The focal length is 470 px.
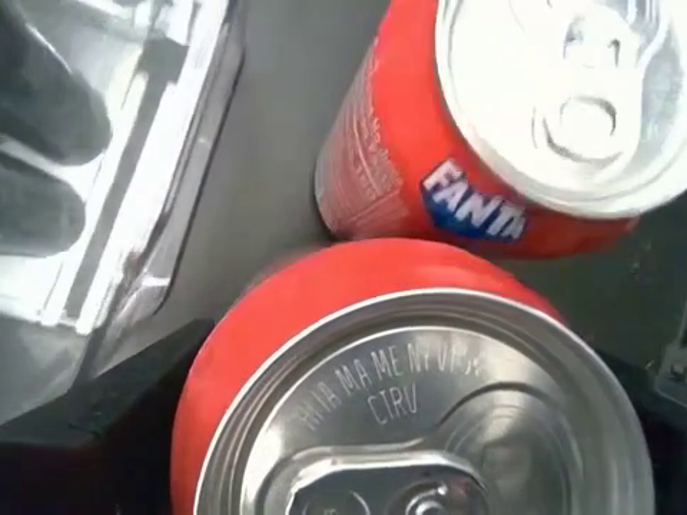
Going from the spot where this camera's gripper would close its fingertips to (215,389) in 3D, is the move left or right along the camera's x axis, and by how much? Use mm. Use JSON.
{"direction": "left", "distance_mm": 23}

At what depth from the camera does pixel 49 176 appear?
0.567 ft

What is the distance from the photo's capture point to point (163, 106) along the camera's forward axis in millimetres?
181

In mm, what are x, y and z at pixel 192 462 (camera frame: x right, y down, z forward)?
(-21, 28, 62)

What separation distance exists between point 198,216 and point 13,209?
0.069 metres

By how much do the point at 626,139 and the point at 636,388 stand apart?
3.9 cm

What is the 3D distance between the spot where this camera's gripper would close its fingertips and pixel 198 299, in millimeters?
96

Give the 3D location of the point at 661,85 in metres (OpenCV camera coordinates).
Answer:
(0.051, -0.028, 0.076)

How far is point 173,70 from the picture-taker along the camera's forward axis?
0.597 feet

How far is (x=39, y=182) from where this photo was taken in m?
0.172

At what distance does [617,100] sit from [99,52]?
0.597ft

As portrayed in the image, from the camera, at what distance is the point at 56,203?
17.3 cm

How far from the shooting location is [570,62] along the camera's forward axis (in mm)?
72

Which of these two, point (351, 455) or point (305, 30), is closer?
point (351, 455)

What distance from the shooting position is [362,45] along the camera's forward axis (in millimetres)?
195

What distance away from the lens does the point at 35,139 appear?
6.79 inches

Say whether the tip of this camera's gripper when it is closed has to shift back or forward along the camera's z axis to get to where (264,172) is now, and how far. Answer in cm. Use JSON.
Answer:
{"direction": "forward", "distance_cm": 7.7}

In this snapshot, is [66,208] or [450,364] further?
[66,208]

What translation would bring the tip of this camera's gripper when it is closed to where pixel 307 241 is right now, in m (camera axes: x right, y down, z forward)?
(-0.020, -0.027, 0.079)

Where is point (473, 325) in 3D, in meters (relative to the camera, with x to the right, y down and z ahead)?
(0.019, 0.010, 0.068)

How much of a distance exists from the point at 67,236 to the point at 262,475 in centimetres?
15.2

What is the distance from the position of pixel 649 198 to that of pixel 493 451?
4.7 centimetres

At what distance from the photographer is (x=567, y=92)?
0.072 meters

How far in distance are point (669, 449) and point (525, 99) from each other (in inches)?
2.10
